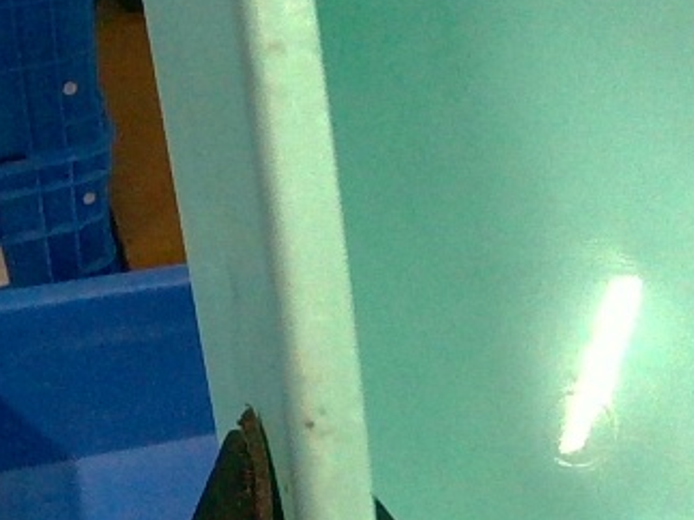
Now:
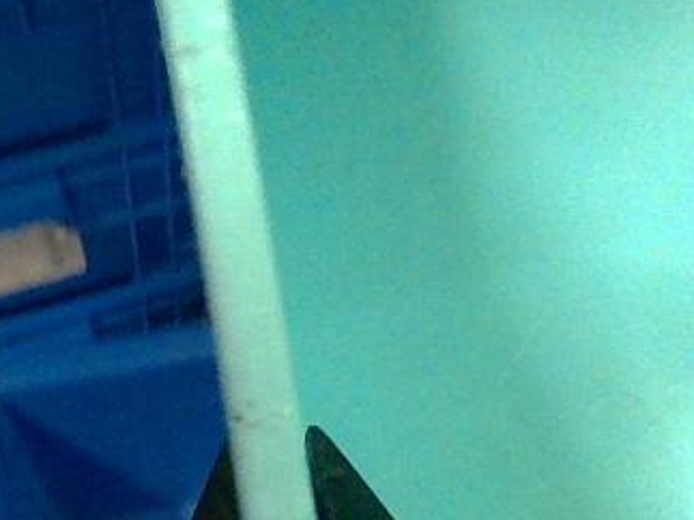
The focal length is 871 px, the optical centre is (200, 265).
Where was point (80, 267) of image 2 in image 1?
[3, 280]
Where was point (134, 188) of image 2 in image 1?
[46, 210]
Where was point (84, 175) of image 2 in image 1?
[7, 195]
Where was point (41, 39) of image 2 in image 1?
out of view
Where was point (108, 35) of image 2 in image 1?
[26, 81]
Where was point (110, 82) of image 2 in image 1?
[28, 119]
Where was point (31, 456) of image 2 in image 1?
out of view
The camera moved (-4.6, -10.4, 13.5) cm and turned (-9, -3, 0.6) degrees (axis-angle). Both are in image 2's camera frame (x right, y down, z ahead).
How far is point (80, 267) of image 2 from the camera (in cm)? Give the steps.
In image 1: (3, 280)
Lens distortion: small
Corrected for the turn = (3, 280) rotated by (9, 3, -0.6) degrees = (48, 145)
Parallax in y = 145 - 267 = -122 px
Pixels from centre = 145 - 265 = -120 px
Depth = (focal length * move down - pixels from centre * move ahead) / parallax = (871 * (-10.4) - (-120) * 13.5) / (-122) = (-9058.4 - (-1620)) / (-122) = -7438.4 / (-122) = 61.0 cm
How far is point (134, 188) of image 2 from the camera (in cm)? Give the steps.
In image 1: (46, 210)
Lens distortion: small
Corrected for the turn = (46, 210) rotated by (9, 3, -0.6) degrees = (89, 72)
Parallax in y = 72 - 188 = -116 px
Pixels from centre = 72 - 265 = -193 px
Depth = (focal length * move down - pixels from centre * move ahead) / parallax = (871 * (-10.4) - (-193) * 13.5) / (-116) = (-9058.4 - (-2605.5)) / (-116) = -6452.9 / (-116) = 55.6 cm
